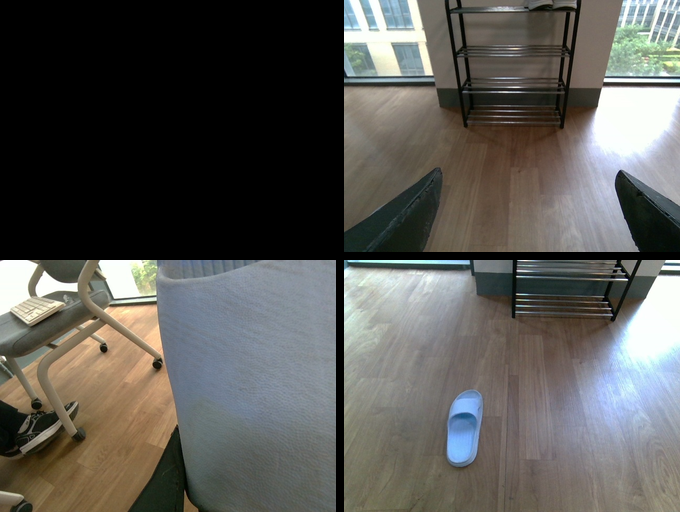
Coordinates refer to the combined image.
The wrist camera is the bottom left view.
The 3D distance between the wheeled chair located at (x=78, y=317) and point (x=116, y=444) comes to 47.4 centimetres.
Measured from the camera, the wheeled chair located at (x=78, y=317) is 68.8 centimetres away.
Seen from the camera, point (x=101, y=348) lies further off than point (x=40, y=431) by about 62.1 centimetres.
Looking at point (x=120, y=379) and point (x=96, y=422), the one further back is point (x=120, y=379).
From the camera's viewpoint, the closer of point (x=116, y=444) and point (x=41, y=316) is point (x=41, y=316).
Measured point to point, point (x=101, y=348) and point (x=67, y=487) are 94.8 centimetres apart.
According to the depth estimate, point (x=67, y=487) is 73.9 centimetres from the camera.
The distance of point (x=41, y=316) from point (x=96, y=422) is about 47.5 centimetres.
